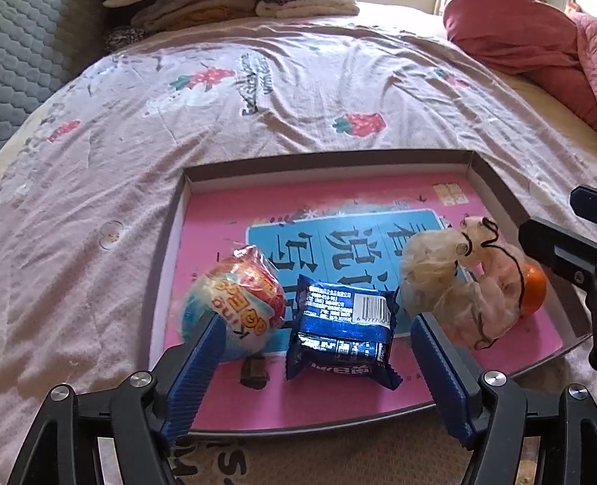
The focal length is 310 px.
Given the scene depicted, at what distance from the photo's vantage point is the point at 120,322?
20.1 cm

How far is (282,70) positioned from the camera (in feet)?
1.538

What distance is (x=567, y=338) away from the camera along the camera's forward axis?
159mm

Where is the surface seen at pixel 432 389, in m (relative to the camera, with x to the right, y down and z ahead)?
(0.043, 0.049, 0.087)

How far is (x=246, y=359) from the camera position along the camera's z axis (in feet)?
0.601

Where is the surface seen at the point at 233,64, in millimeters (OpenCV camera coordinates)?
(-126, -327, 495)

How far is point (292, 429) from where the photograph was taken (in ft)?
0.509

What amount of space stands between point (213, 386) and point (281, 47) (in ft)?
2.011

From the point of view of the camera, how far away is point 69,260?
0.747ft

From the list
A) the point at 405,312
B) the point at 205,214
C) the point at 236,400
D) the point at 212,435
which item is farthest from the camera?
the point at 205,214

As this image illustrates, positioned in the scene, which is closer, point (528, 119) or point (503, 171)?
point (503, 171)

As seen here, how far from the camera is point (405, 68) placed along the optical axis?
1.573 ft

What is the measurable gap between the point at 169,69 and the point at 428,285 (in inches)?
23.82

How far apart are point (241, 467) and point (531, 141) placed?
527 mm

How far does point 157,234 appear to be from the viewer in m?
0.256

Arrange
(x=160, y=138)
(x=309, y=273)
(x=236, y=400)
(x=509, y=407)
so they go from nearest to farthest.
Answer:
(x=509, y=407)
(x=236, y=400)
(x=309, y=273)
(x=160, y=138)

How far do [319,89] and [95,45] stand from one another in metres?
0.987

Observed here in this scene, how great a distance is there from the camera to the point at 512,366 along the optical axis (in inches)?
6.37

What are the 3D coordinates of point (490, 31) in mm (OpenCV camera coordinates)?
(476, -539, 530)

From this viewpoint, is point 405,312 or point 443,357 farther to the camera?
point 405,312

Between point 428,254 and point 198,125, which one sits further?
point 198,125

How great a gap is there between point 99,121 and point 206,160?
0.847ft

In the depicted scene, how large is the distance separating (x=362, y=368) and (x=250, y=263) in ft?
0.292
